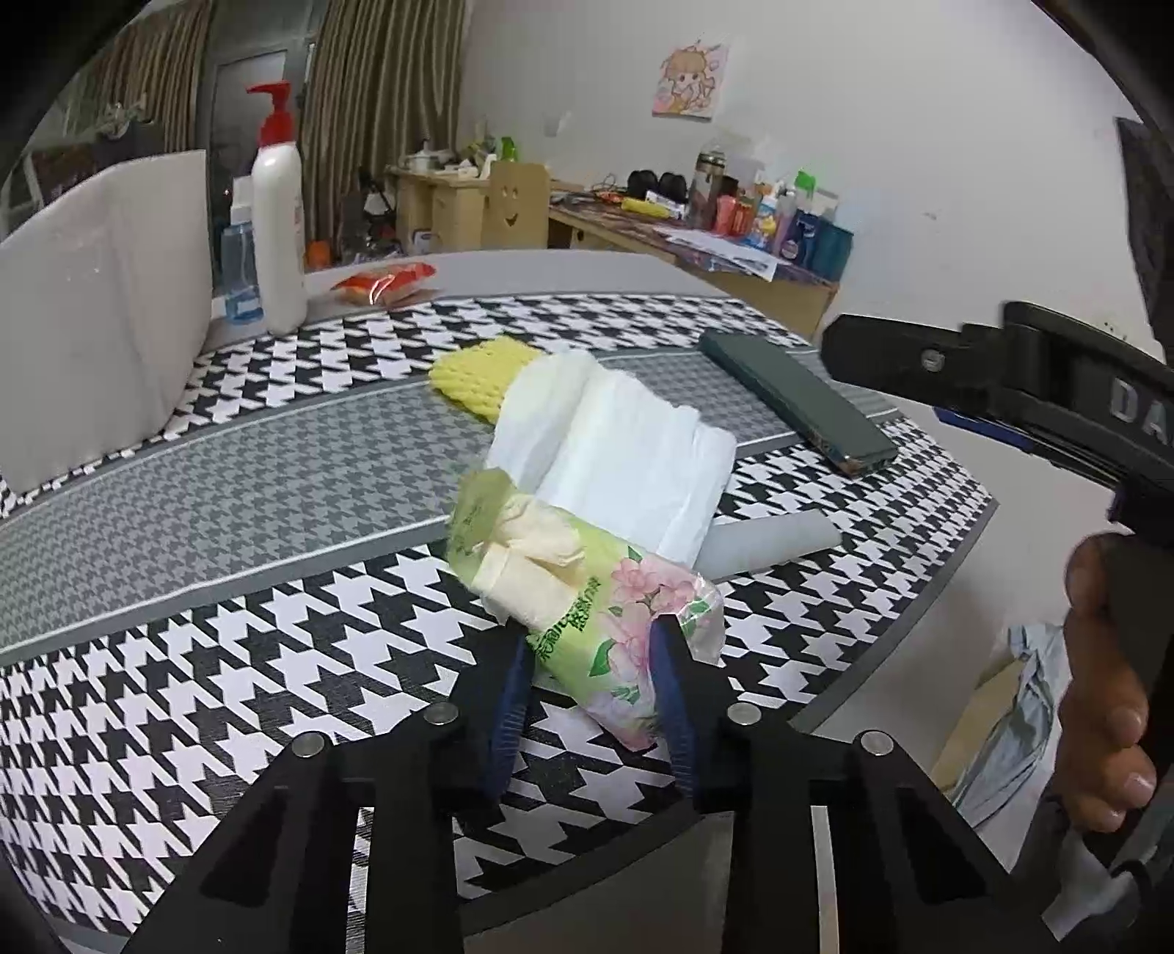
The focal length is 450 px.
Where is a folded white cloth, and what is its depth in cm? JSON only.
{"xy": [617, 456], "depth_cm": 18.7}
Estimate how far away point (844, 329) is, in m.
0.097
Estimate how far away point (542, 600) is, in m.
0.109
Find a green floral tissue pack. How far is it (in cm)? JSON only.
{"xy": [580, 595], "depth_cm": 11.2}
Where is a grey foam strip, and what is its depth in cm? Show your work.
Pixel: (771, 544)
Edges: (760, 518), (770, 569)
Size in pixels = sqrt((770 - 760)**2 + (569 - 518)**2) = 52 px
Physical size ~ 2.1 cm
Distance from the camera = focal length * physical size / size in pixels = 450 * 2.1 / 52 = 18.2 cm
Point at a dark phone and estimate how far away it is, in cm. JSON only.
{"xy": [797, 401], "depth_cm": 26.8}
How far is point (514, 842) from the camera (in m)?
0.093
